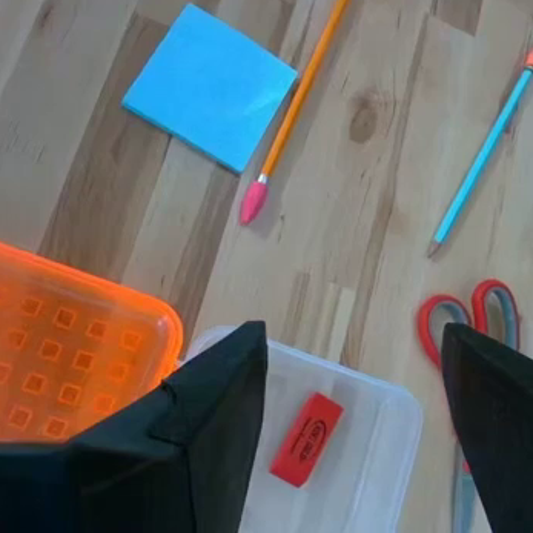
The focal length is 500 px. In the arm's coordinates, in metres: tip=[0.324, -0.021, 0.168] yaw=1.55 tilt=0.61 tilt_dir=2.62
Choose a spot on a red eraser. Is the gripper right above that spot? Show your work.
Red eraser: at (306, 438)
Where the gripper would land: (233, 349)
Offset right in the image ≈ 0.040 m
Offset up in the image ≈ -0.049 m
Image right, in the arm's axes = (cos(yaw), sin(yaw)) = (cos(1.55), sin(1.55)) = (0.021, 1.000)
Image up, in the arm's axes = (-sin(yaw), cos(yaw)) = (-1.000, 0.021)
Move = offset right × image right + offset up × image up = 0.040 × (0.021, 1.000) + (-0.049) × (-1.000, 0.021) = (0.050, 0.039) m
Target = tip + move = (0.324, -0.021) + (0.050, 0.039) = (0.374, 0.018) m
Length of the move = √(0.050² + 0.039²) = 0.063 m
Lined up (within 0.02 m)? 0.063 ≥ 0.02, so no
